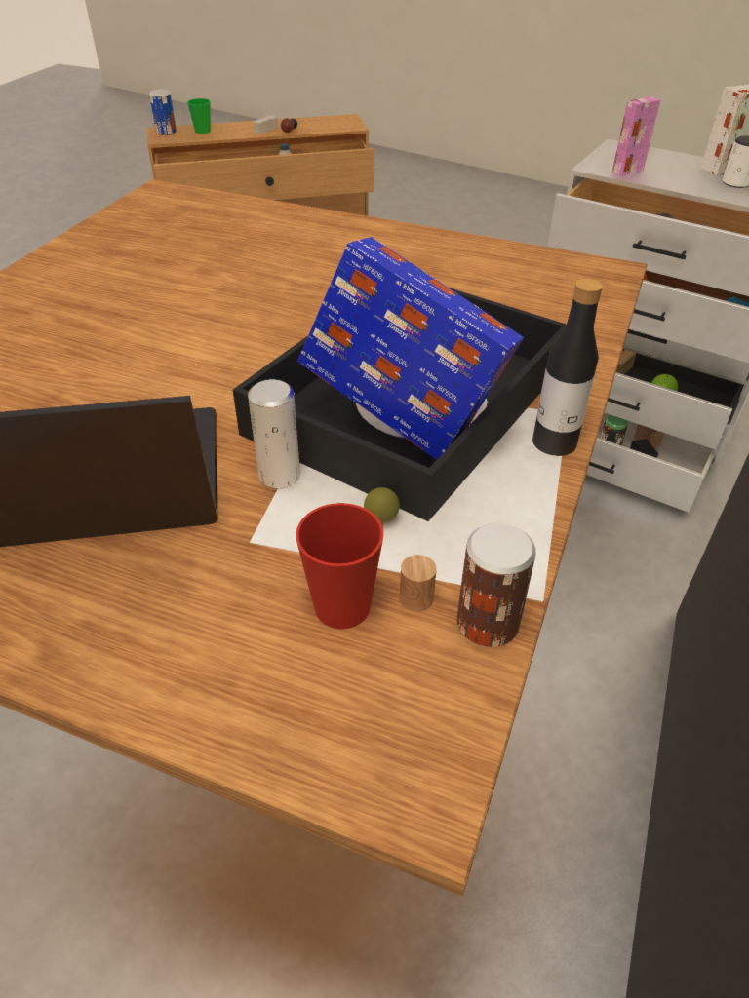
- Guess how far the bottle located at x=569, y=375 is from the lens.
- 916 mm
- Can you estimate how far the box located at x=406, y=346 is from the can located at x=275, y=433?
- 187 mm
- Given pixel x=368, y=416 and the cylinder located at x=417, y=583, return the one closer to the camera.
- The cylinder located at x=417, y=583
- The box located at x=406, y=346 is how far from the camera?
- 897 mm
